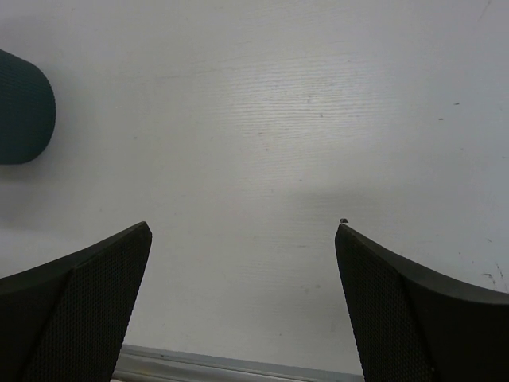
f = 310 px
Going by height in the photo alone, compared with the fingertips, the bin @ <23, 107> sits higher.
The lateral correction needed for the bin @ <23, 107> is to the left.
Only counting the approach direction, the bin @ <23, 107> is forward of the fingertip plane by 27cm.
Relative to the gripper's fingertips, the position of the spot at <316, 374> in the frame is lower.
